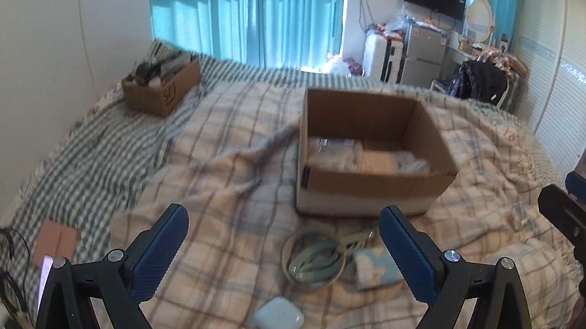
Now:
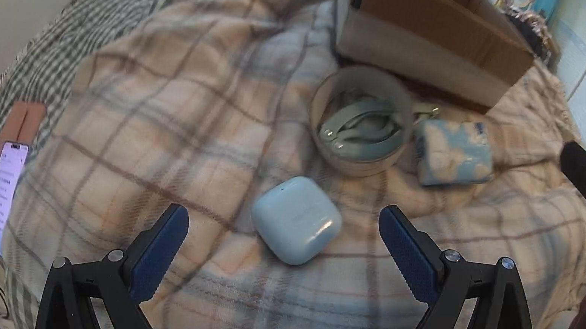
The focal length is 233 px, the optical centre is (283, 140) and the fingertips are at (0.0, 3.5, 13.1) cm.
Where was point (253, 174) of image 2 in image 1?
[251, 297]
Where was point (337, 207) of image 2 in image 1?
[301, 310]
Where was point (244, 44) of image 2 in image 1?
[234, 206]
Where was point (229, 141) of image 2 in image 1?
[235, 278]
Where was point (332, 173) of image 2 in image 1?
[298, 291]
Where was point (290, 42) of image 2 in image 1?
[265, 199]
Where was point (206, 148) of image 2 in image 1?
[223, 285]
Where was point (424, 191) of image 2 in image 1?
[359, 293]
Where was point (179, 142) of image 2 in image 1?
[207, 285]
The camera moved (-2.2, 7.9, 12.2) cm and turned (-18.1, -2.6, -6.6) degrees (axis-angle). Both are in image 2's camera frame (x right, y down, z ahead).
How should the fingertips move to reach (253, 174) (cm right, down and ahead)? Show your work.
In image 1: (251, 297)
Lens distortion: too large to triangulate
Estimated depth ≈ 15.9 cm
Right of the camera = (x - centre x) * depth / focal length = (253 - 283) * 15.9 / 233 = -2.0 cm
Down from the camera = (y - centre y) * depth / focal length = (174 - 140) * 15.9 / 233 = 2.3 cm
Offset = (right, down, depth) - fingertips = (-2.0, 2.3, 15.9) - (0.0, 3.5, 13.1) = (-2.0, -1.2, 2.8) cm
Would closing now pinch that exact spot? no
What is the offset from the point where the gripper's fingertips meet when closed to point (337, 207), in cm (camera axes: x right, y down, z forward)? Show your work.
In image 1: (301, 310)
Lens distortion: too large to triangulate
Estimated depth ≈ 15.2 cm
Right of the camera ≈ 3.7 cm
Down from the camera ≈ 4.6 cm
Offset = (right, down, depth) - fingertips = (3.7, 4.6, 15.2) - (0.0, 3.5, 13.1) = (3.7, 1.1, 2.1) cm
Would closing now pinch that exact spot? no
